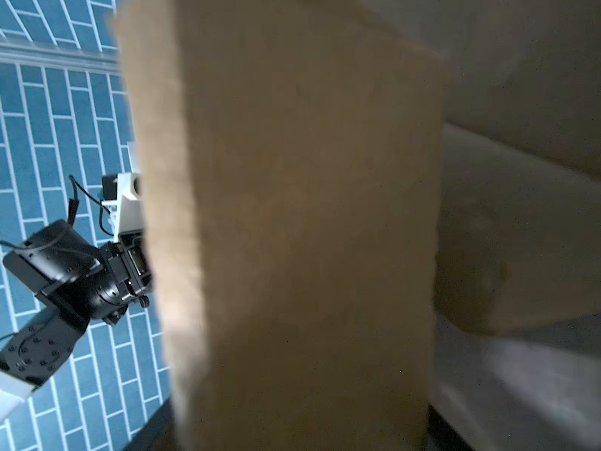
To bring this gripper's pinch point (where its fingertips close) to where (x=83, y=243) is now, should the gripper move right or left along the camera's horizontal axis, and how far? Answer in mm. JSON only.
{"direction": "left", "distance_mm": 266}

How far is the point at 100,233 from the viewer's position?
60.6 cm

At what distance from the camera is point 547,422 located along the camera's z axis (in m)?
0.075

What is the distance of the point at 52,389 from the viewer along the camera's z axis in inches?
21.12

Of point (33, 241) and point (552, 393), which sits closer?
point (552, 393)

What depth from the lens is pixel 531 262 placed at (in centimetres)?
7.4

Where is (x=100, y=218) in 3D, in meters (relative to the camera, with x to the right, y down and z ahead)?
(-0.458, -0.013, 0.564)

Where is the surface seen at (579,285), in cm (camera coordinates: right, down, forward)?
(7.0, 1.4, 6.6)

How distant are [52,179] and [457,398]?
80.5 cm

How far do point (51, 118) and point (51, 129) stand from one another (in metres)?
0.025

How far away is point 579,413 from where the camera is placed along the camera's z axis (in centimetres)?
6.9

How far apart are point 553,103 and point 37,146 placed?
83.3 centimetres

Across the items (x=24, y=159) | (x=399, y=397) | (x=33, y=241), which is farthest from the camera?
(x=24, y=159)

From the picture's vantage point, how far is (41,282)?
27.9 centimetres

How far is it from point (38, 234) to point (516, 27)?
16.46 inches

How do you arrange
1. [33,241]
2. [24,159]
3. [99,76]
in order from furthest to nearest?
[99,76]
[24,159]
[33,241]

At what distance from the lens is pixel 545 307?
0.236ft

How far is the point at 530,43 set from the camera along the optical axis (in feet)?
0.225

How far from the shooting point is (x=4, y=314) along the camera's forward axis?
508mm

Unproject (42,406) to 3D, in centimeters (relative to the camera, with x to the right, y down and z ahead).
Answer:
(-57.8, 37.7, 52.7)

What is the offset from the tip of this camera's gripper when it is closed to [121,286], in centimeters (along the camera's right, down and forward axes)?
(-19.4, 1.0, 18.0)

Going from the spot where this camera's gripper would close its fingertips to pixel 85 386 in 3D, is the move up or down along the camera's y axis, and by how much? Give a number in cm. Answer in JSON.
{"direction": "down", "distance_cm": 30.6}

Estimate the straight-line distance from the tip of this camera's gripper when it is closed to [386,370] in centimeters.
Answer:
4.9

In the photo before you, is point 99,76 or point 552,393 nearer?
point 552,393

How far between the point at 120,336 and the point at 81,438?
8.81 inches

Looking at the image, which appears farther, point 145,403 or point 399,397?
point 145,403

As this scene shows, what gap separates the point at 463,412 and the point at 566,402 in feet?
0.112
